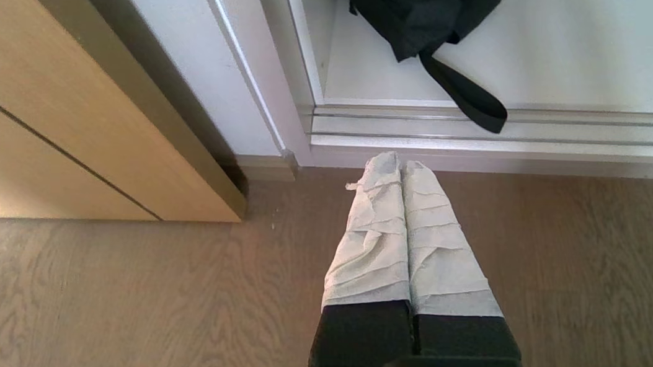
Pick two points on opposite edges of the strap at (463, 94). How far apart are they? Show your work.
Actual span ≈ 18.7 cm
Edges: (423, 66), (504, 123)
Apparent span = √((504 - 423)² + (123 - 66)²) = 99 px
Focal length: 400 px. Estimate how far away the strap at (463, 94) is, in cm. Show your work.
Distance from the camera = focal length × actual span / apparent span = 400 × 18.7 / 99 = 75.6 cm
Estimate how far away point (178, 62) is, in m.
0.532
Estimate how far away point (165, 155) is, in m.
0.532
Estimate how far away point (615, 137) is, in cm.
71.9
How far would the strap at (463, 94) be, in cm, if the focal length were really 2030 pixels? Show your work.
Distance from the camera = focal length × actual span / apparent span = 2030 × 18.7 / 99 = 383.4 cm
